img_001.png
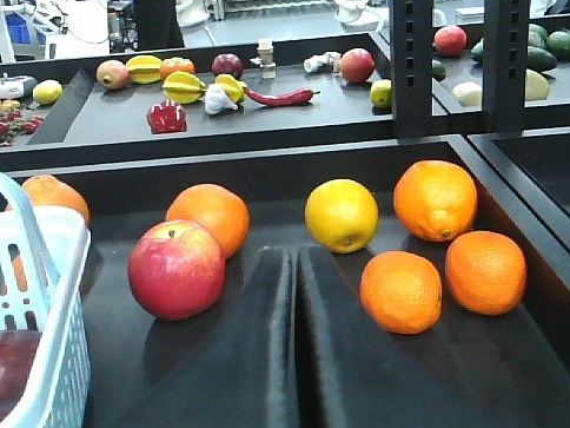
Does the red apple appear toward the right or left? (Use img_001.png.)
Left
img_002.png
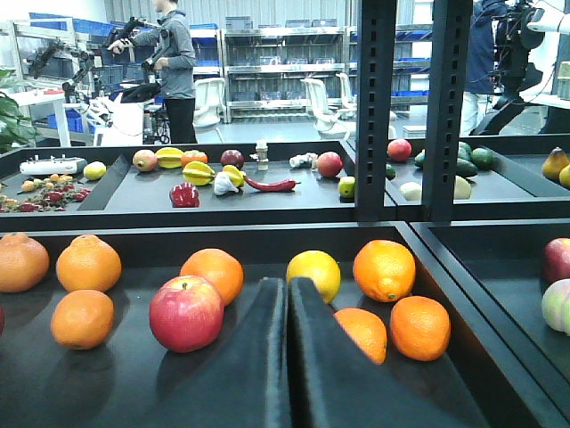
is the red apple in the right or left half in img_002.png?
Left
